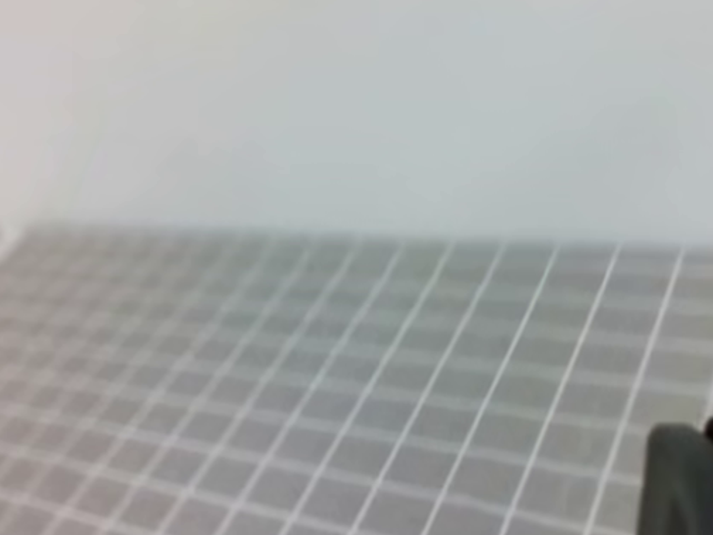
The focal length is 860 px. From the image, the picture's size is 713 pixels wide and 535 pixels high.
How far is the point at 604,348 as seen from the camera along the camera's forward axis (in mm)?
653

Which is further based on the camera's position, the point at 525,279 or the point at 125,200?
the point at 125,200

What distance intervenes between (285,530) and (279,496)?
32 mm

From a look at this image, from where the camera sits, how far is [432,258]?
2.663 ft

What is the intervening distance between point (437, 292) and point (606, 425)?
0.218 meters

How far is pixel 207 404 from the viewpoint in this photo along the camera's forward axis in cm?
73.3

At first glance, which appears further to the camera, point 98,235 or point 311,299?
point 98,235

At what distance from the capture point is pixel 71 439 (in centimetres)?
74.4

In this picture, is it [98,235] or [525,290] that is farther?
[98,235]

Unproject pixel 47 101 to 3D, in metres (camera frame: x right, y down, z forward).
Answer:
(-0.315, -0.169, 0.896)

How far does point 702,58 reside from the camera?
604 millimetres

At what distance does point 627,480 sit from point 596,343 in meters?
0.133

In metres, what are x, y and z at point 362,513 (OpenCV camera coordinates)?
(0.004, 0.170, 0.590)

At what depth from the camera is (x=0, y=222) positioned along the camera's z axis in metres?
1.083

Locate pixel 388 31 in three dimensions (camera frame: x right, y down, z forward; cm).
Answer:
(2.5, -18.4, 68.6)

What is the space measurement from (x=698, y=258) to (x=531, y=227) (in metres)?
0.140

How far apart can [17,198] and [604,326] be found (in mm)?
711

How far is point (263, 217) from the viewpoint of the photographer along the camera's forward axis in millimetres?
895

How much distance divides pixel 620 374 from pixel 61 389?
50.4cm

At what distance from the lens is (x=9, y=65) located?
34.72 inches

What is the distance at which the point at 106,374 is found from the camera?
80.8 centimetres
